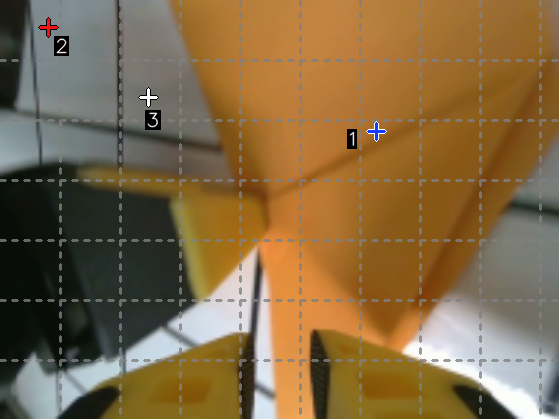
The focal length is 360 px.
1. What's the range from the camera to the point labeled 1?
111 mm
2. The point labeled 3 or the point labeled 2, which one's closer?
The point labeled 3
